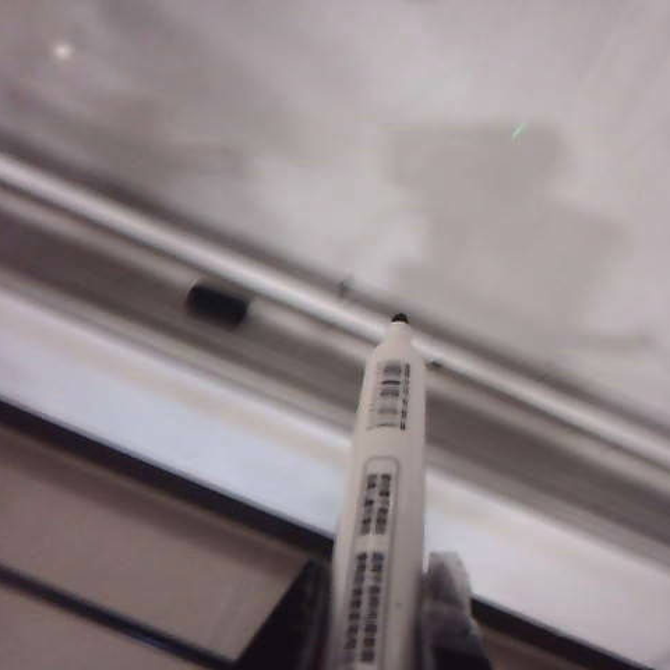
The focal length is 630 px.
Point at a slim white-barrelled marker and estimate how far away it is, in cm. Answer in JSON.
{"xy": [381, 476], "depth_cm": 11.1}
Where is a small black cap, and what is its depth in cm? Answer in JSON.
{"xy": [215, 302], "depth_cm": 37.9}
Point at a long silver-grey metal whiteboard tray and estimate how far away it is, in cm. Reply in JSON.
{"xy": [561, 447], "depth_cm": 39.9}
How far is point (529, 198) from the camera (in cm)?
30.8
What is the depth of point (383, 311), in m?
0.387
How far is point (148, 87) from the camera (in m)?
0.322
